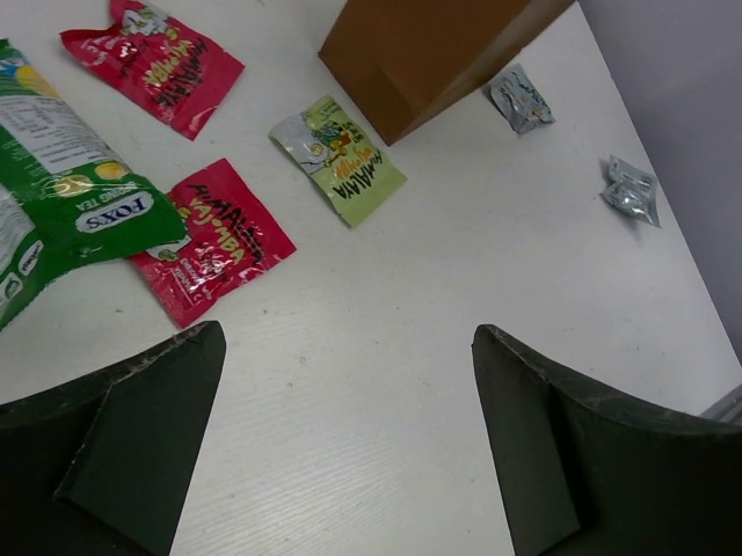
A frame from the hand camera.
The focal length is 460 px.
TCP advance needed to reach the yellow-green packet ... 0.246m
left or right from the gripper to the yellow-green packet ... left
